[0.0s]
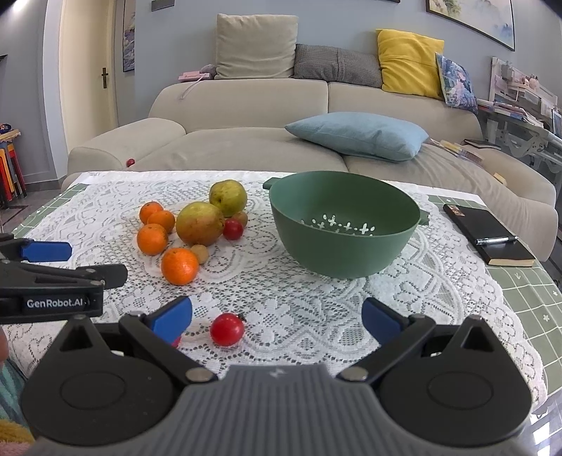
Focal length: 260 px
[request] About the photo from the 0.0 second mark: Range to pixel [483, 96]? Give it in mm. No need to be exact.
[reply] 1189
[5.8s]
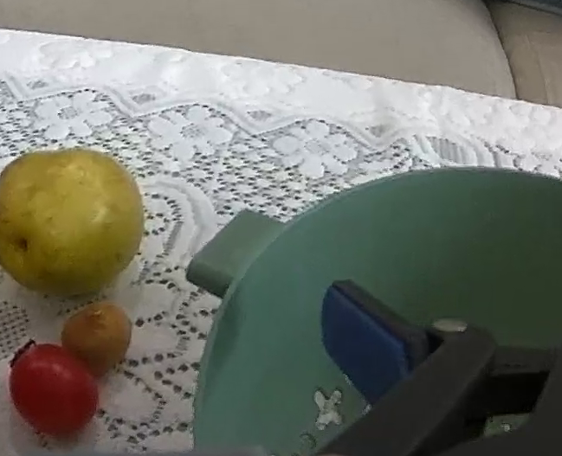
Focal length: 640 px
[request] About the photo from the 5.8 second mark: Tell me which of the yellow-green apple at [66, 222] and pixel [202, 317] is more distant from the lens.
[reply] pixel [202, 317]
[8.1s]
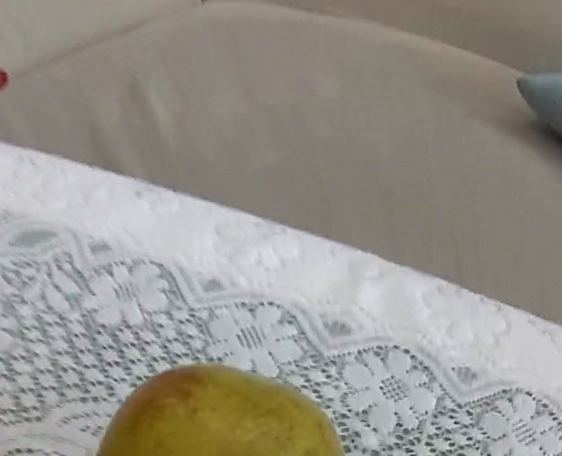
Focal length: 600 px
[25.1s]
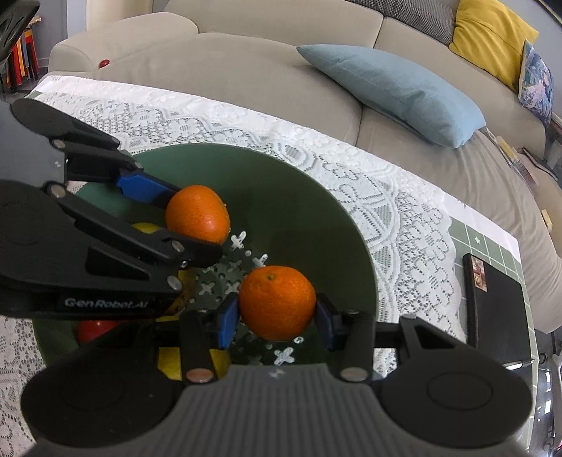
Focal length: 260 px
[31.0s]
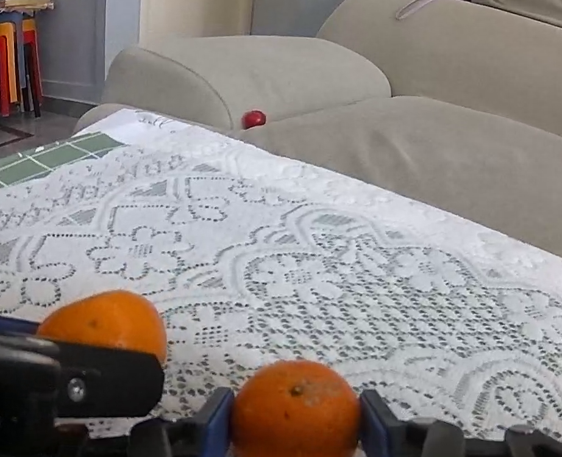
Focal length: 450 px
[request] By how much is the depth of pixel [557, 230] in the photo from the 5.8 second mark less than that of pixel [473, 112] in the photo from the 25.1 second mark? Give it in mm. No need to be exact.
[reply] 239
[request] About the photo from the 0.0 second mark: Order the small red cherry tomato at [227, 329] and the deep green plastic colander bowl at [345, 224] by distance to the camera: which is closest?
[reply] small red cherry tomato
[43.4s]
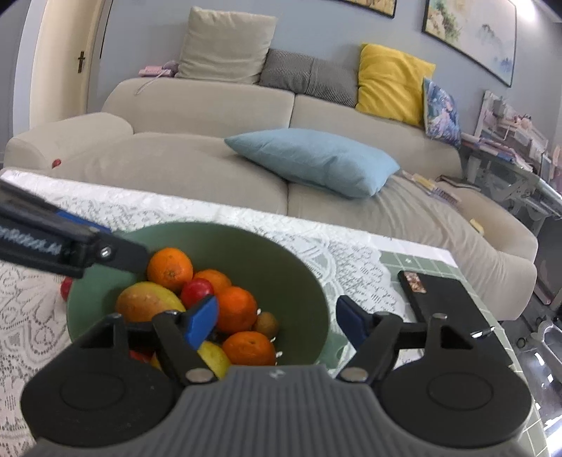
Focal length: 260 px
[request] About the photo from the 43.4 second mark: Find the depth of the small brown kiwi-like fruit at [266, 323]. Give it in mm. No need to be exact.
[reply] 231
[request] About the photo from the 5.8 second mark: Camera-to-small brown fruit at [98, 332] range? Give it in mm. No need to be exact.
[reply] 232
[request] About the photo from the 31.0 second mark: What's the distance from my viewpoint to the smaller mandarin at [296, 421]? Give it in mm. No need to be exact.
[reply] 113
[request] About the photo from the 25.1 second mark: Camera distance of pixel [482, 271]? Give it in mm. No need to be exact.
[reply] 270
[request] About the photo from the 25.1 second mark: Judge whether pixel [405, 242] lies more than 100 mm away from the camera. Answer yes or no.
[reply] Yes.
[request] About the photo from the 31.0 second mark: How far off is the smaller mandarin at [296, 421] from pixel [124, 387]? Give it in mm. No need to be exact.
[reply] 46
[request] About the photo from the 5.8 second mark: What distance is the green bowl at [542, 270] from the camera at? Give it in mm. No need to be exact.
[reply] 241
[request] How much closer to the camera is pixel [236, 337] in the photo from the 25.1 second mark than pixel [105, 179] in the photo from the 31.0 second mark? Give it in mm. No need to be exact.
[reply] 194
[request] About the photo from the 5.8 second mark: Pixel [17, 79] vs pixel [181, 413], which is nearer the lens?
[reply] pixel [181, 413]
